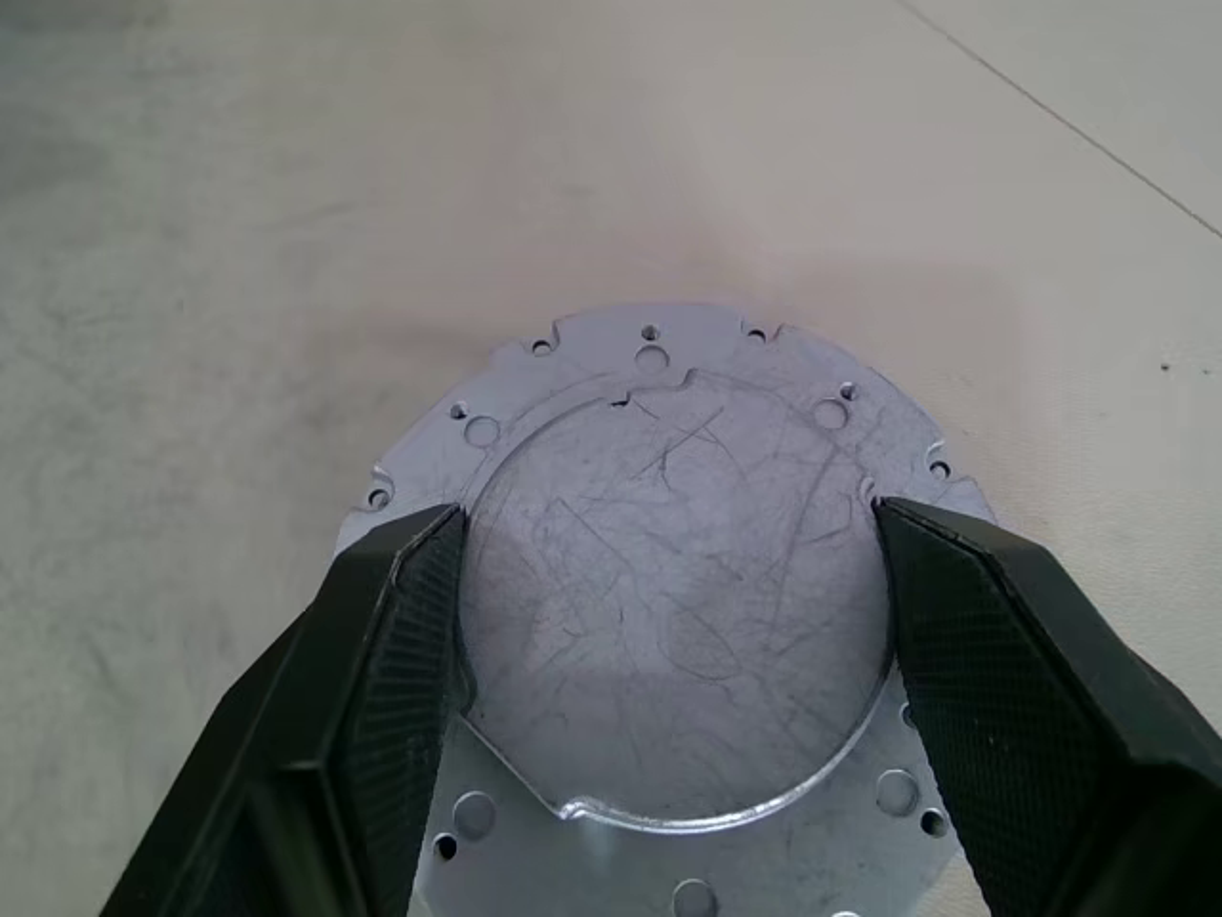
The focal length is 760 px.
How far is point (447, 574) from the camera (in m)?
0.09
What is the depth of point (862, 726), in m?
0.09
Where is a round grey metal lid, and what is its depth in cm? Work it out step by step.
Location: (663, 469)
Endpoints: (637, 875), (681, 306)
Size in pixels = √((681 - 637)² + (875 - 306)²) = 571 px
Actual size ≈ 7.6 cm
Depth = focal length · actual size / size in pixels = 760 · 7.6 / 571 = 10.1 cm
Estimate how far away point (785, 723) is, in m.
0.09
